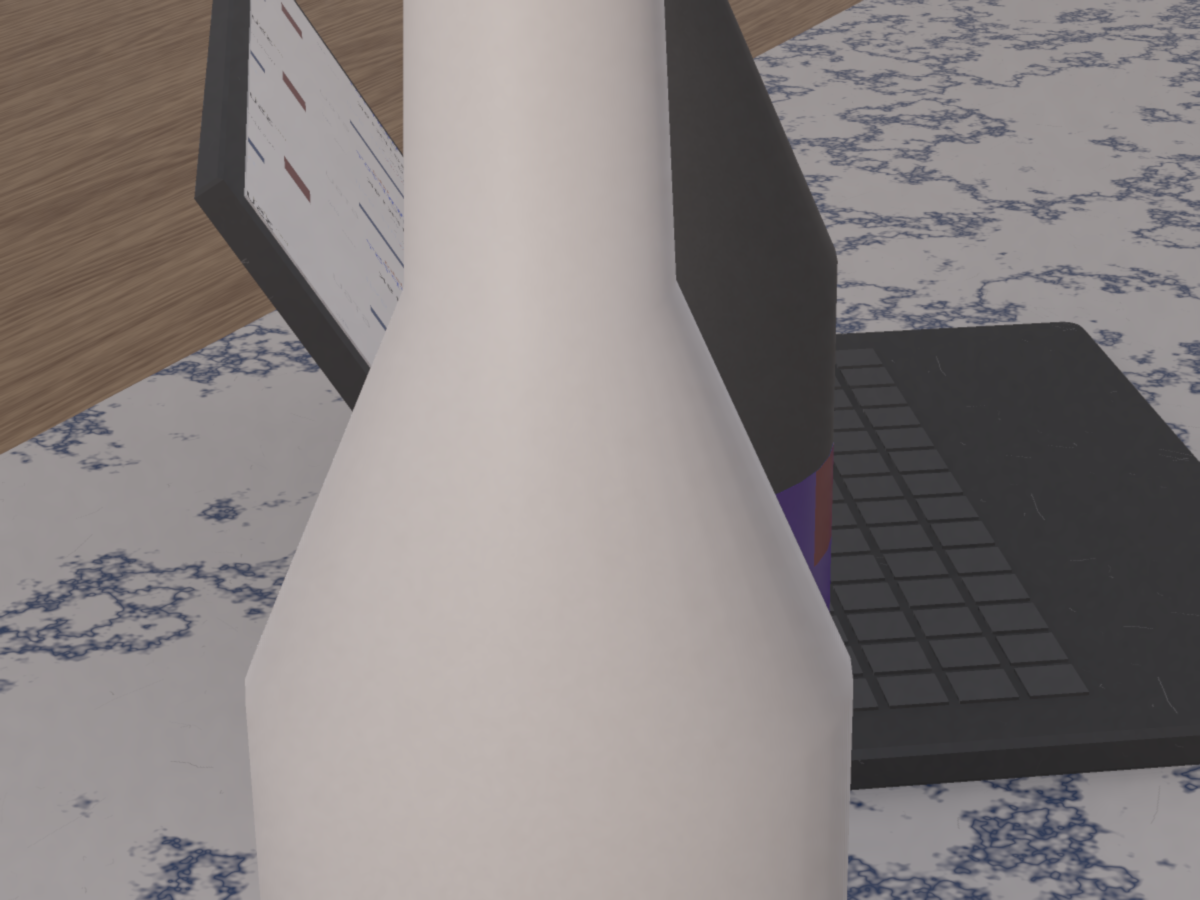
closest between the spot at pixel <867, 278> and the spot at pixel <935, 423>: spot at pixel <935, 423>
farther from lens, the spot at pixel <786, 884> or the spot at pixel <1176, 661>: spot at pixel <1176, 661>
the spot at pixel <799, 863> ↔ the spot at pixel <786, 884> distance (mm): 3
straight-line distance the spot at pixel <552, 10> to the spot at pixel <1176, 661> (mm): 461
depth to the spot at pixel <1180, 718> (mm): 660
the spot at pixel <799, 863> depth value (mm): 301
